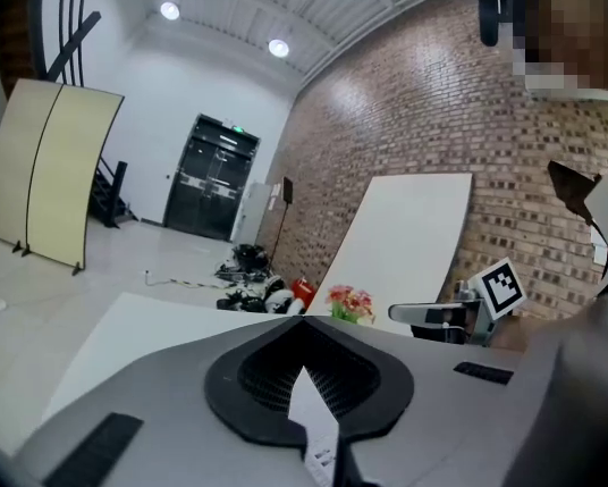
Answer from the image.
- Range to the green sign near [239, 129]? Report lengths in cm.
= 421.8
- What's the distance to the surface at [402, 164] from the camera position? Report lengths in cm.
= 136.4
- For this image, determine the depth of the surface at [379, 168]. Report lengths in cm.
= 158.1
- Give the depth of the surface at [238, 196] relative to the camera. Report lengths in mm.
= 4827
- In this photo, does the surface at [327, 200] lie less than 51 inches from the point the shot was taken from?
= nope
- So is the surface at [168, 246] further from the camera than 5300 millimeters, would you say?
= nope
